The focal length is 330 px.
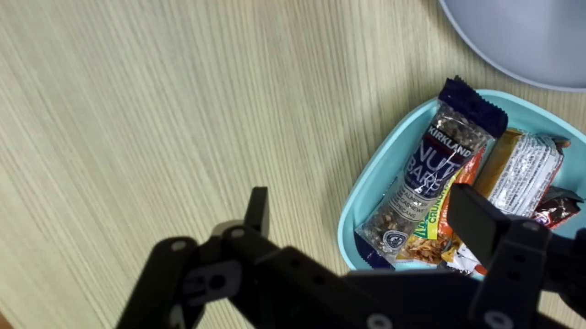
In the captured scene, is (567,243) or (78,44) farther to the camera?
(78,44)

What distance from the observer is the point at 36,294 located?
0.337 metres

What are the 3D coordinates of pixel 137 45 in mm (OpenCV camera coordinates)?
(-113, -82, 238)

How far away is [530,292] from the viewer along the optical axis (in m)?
0.077

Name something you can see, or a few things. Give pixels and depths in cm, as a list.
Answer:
- turquoise bowl (368,196): 28.6 cm
- nut bar (425,168): 22.4 cm

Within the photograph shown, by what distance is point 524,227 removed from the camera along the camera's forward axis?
112 mm

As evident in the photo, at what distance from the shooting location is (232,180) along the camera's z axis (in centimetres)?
28.3

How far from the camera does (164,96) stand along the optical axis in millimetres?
253

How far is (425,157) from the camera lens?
224 mm

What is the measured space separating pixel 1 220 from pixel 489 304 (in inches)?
15.02

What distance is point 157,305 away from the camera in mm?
81

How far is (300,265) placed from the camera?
3.50 inches

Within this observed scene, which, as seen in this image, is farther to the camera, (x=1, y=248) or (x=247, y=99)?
(x=1, y=248)

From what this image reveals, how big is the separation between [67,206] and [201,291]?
0.841 feet

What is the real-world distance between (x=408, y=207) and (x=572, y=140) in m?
0.131

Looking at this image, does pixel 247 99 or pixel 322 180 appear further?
pixel 322 180

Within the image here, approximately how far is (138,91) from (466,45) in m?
0.242

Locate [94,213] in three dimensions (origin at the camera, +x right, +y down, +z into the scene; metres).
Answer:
(-0.180, 0.047, 0.297)
